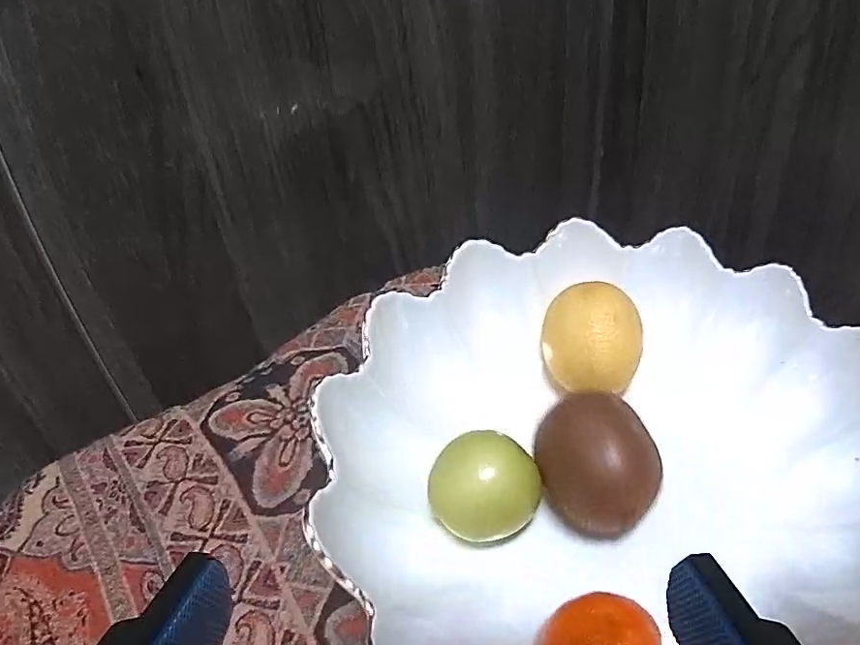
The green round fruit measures 2 inches across.
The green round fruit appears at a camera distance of 9 inches.
